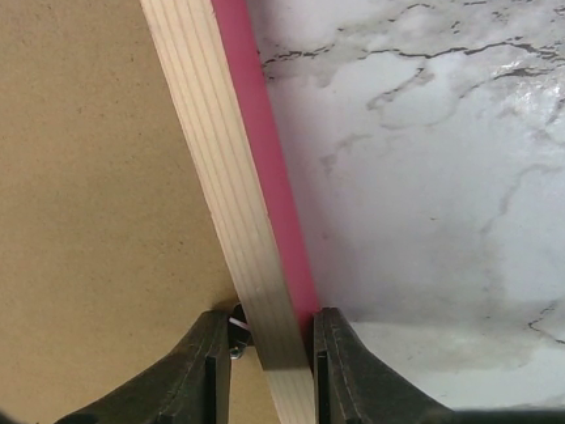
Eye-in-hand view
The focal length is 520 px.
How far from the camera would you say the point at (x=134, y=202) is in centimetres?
About 14.3 cm
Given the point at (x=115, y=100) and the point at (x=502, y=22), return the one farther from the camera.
The point at (x=115, y=100)
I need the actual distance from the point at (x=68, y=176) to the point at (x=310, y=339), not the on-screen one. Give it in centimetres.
About 8.1 cm
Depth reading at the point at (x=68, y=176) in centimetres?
About 14.5 cm
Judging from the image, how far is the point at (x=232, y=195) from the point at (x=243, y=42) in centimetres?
About 3.4 cm
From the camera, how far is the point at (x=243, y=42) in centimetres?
About 11.6 cm
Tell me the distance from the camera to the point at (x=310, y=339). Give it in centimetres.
About 14.3 cm
